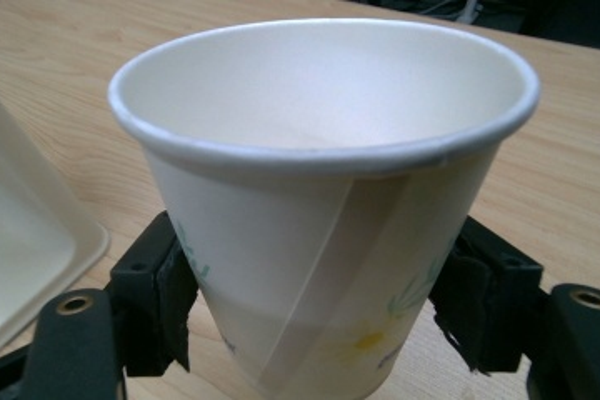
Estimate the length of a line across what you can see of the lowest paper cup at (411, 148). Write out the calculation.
Actual span ~ 6.1 cm
Endpoints: (189, 256), (537, 88)
Span in pixels = sqrt((537 - 189)**2 + (256 - 88)**2) = 386 px
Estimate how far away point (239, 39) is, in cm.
8.8
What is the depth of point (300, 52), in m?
0.092
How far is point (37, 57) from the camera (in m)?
0.363
